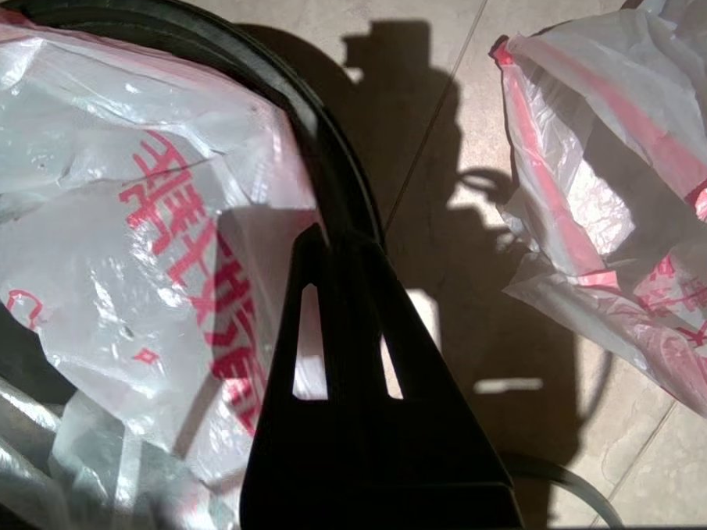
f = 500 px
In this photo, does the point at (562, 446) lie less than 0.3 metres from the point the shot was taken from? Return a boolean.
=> False
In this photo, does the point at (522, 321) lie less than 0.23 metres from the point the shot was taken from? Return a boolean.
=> False
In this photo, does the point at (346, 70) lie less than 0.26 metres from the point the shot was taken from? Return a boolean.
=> False
